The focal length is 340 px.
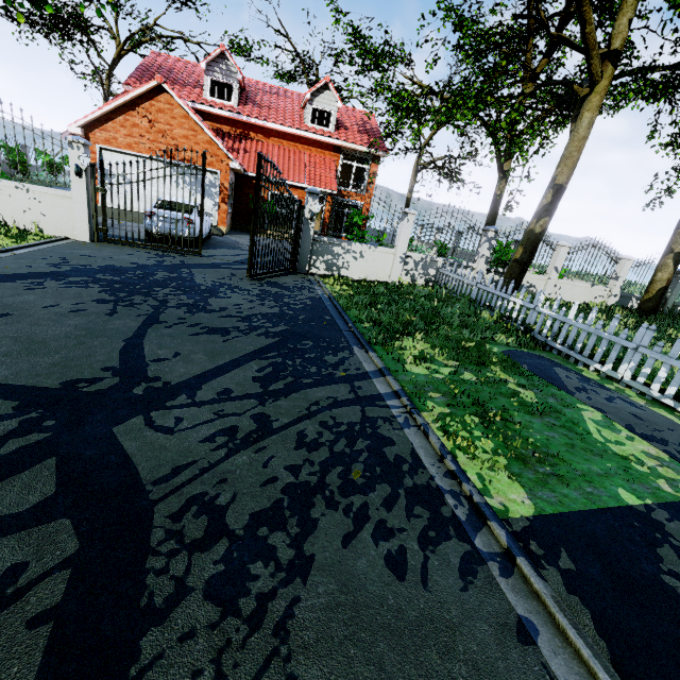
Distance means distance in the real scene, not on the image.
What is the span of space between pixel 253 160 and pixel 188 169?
522 centimetres

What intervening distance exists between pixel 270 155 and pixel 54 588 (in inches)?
907

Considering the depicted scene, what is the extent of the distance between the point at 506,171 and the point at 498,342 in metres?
15.4

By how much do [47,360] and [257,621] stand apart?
3470 millimetres

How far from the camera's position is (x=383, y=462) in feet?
10.1

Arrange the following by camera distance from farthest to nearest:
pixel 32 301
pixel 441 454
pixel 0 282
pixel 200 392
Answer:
pixel 0 282, pixel 32 301, pixel 200 392, pixel 441 454

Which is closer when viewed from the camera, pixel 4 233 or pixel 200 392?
pixel 200 392

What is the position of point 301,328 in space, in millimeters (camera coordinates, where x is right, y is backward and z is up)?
(-690, -6047, 198)

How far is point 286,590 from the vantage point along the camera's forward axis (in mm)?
1903

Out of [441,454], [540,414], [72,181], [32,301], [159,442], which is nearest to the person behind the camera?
[159,442]

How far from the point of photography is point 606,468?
352 cm

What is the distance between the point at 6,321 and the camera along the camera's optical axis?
4.25m

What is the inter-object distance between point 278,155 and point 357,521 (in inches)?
907

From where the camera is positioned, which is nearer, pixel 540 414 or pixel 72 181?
pixel 540 414

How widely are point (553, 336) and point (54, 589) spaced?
27.9 feet

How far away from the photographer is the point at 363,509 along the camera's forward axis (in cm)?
254

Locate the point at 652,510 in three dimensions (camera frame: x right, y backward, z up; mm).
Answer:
(2770, -3010, -1510)

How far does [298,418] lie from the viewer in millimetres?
3475

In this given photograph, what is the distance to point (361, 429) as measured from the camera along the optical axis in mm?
3504

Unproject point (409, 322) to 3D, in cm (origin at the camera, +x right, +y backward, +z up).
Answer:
(157, -765, 39)

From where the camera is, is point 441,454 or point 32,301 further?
point 32,301

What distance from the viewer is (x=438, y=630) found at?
1.86 metres

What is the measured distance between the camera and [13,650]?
146cm
